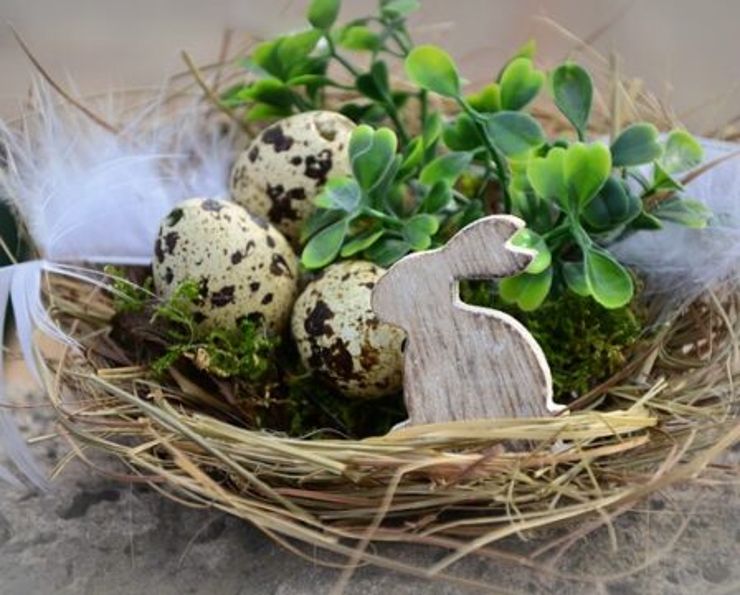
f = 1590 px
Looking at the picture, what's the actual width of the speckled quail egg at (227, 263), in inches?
about 0.9in
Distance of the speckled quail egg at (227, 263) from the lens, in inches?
about 12.6in
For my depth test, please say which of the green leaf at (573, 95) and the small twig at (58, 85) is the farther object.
the small twig
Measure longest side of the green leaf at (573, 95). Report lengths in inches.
about 0.6in
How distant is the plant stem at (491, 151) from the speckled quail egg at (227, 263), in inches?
about 2.3in
